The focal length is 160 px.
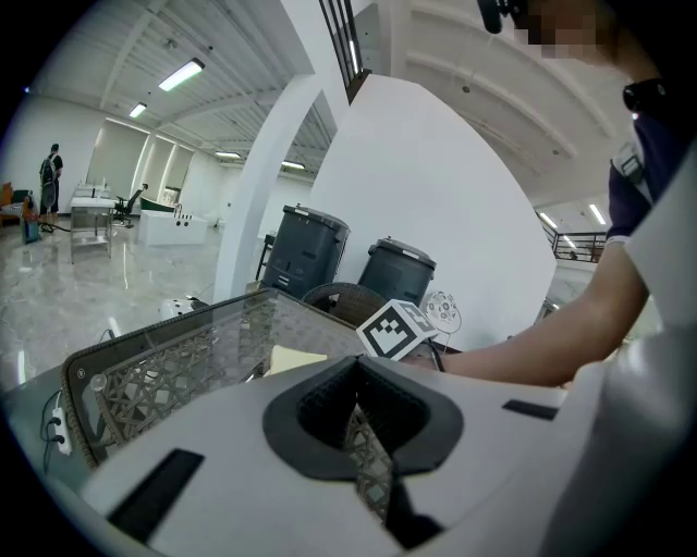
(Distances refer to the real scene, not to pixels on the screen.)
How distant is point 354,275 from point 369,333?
5.956ft

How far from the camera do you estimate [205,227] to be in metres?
2.982

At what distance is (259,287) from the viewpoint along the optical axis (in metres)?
1.433

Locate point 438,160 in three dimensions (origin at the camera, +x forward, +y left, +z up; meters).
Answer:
(1.694, -1.121, 1.521)

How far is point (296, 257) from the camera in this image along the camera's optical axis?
4.240 feet

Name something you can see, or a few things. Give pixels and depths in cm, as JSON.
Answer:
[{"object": "bread", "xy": [285, 358], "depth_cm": 28.5}]

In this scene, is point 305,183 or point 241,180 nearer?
point 241,180

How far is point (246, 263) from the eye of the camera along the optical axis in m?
1.397

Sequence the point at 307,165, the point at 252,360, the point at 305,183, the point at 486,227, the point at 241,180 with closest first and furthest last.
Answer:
the point at 252,360 → the point at 241,180 → the point at 486,227 → the point at 307,165 → the point at 305,183

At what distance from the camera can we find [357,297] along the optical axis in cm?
100.1

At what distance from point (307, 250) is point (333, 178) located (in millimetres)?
1249

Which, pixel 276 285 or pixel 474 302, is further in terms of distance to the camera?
pixel 474 302

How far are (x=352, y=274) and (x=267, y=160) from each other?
1.485m

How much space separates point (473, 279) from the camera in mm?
1831

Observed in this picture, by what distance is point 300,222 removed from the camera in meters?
1.253

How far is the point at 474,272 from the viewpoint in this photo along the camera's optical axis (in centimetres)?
182.0

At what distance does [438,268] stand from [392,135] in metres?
1.843

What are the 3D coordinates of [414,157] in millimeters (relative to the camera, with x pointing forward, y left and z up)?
(1732, -805, 1546)
